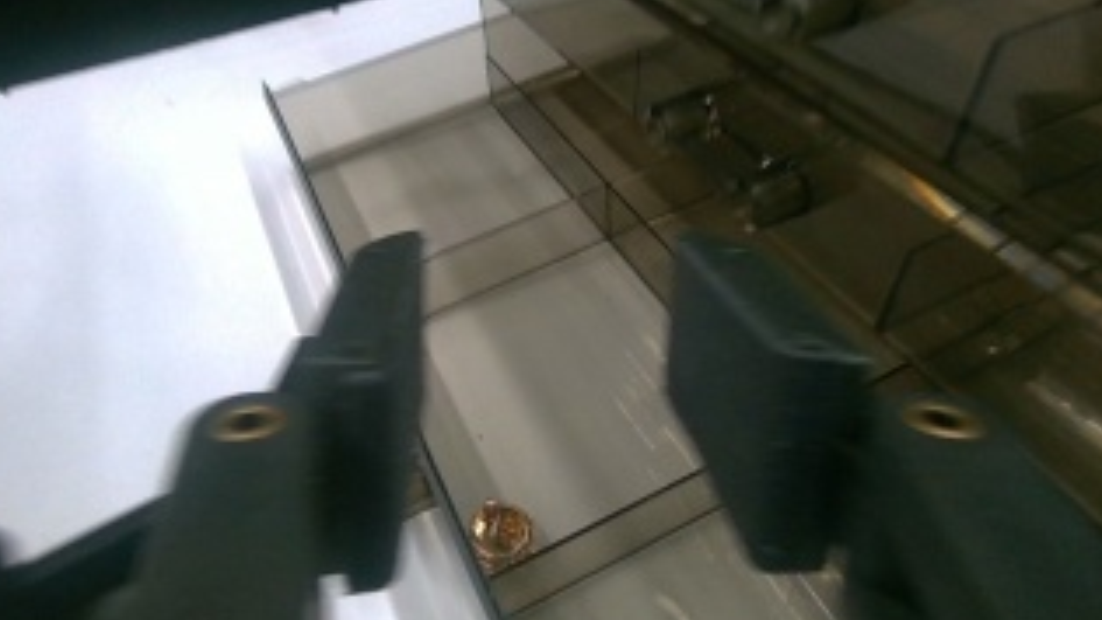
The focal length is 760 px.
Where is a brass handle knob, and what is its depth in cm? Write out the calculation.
Pixel: (498, 527)
Opposite edges: (502, 502), (502, 569)
Size in pixels = 569 - 502 = 67 px
True size ≈ 1.2 cm
Depth = focal length × true size / size in pixels = 760 × 1.2 / 67 = 13.6 cm
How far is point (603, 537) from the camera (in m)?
0.139
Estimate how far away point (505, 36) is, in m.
0.220
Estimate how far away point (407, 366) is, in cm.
7.8
